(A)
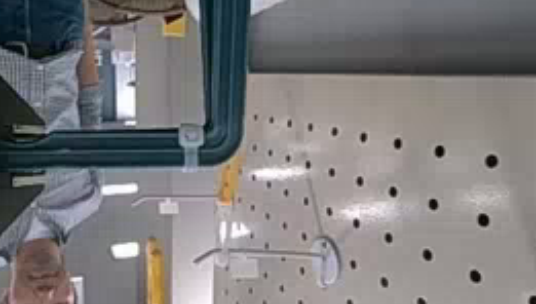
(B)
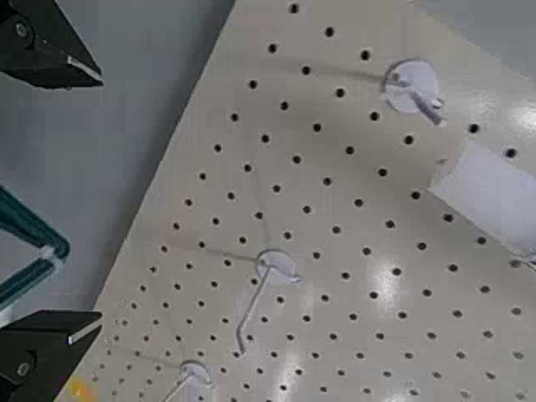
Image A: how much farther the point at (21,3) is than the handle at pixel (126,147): 37 in
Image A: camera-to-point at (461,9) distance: 11 in
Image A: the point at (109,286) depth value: 143 in
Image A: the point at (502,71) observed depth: 10 in
